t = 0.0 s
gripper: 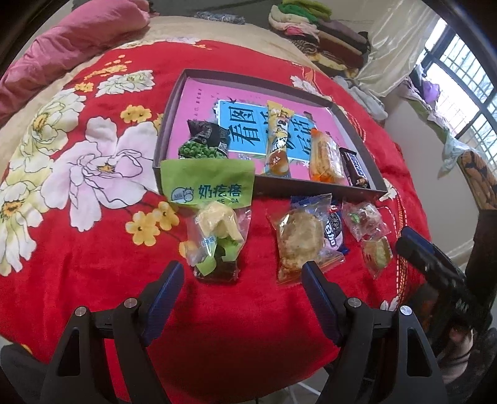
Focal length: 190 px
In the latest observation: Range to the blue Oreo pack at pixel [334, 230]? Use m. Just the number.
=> 0.187
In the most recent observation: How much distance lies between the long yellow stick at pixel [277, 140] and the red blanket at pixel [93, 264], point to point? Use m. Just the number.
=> 0.210
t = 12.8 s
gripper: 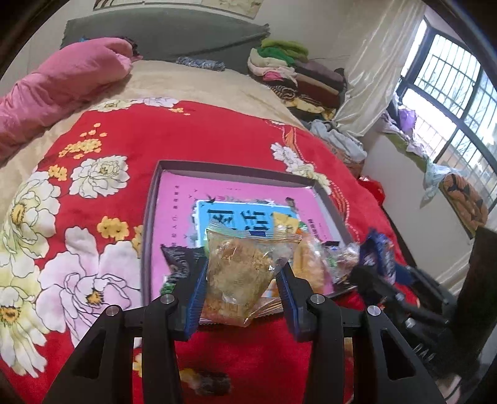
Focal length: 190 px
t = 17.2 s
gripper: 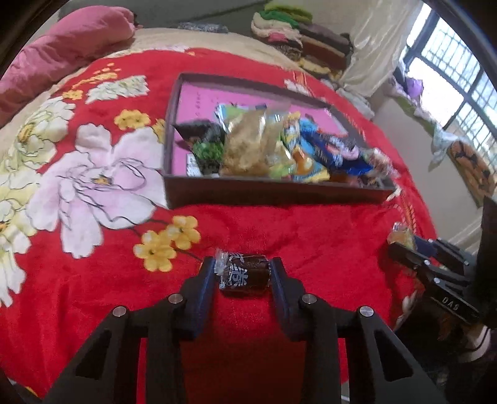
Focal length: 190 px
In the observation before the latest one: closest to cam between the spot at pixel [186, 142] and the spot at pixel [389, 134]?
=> spot at pixel [186, 142]
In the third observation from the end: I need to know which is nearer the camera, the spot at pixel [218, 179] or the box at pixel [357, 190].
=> spot at pixel [218, 179]
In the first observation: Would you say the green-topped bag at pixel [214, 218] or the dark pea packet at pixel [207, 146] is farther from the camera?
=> dark pea packet
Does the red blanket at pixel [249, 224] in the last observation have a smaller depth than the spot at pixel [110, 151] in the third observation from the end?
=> Yes.
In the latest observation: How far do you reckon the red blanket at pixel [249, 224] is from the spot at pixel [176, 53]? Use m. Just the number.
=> 0.508
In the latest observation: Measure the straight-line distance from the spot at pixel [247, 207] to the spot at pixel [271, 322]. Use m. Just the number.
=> 0.092
